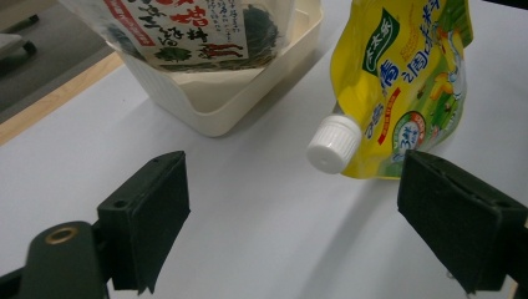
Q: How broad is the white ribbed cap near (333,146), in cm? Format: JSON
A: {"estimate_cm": 1.9}
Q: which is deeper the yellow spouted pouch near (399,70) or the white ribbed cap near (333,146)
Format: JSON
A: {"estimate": "yellow spouted pouch"}
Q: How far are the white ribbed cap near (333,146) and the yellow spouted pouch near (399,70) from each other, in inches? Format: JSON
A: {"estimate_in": 3.3}
